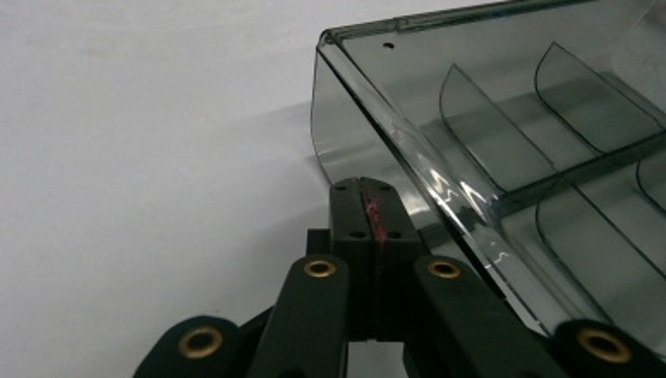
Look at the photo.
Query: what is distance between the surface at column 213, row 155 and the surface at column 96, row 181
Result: 4.1 cm.
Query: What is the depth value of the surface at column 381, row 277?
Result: 7.8 cm.
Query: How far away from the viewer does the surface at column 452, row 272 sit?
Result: 7.2 cm.
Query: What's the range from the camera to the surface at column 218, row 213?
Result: 12.8 cm.
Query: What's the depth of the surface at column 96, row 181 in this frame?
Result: 12.9 cm.
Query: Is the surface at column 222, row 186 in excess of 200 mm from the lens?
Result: Nope.
